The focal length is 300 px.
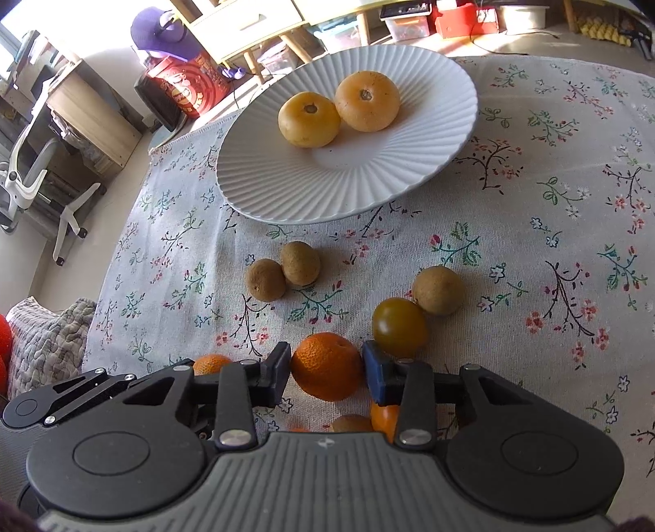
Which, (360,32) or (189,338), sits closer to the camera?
(189,338)

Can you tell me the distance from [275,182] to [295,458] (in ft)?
0.646

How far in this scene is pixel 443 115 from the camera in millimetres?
172

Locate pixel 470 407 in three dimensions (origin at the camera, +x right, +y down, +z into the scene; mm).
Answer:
(38, 34, 67)

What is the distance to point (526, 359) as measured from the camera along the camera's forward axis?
121 millimetres

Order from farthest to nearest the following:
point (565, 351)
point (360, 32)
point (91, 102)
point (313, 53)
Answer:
point (91, 102) → point (313, 53) → point (360, 32) → point (565, 351)

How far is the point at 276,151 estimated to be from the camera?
23.7 centimetres

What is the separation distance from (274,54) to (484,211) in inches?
44.50

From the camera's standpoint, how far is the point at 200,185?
0.282 m

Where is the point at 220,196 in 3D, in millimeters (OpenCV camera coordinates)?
(-95, -75, 262)

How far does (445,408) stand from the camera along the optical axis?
12.7 centimetres

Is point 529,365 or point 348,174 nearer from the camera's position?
point 529,365

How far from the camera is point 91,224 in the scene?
50.60 inches

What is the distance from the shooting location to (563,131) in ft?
0.515

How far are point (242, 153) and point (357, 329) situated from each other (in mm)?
171

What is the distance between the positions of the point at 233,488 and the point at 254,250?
0.632 feet

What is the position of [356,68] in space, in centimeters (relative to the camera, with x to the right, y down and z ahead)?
(3.0, -19.4, 23.2)

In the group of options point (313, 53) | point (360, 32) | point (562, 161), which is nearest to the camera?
point (562, 161)

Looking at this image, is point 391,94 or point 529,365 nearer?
point 529,365

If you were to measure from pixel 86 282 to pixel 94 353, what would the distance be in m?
1.144

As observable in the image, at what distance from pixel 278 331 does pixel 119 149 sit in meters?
1.790

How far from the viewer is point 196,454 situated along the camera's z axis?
0.150 ft

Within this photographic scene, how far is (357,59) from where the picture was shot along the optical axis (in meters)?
0.230
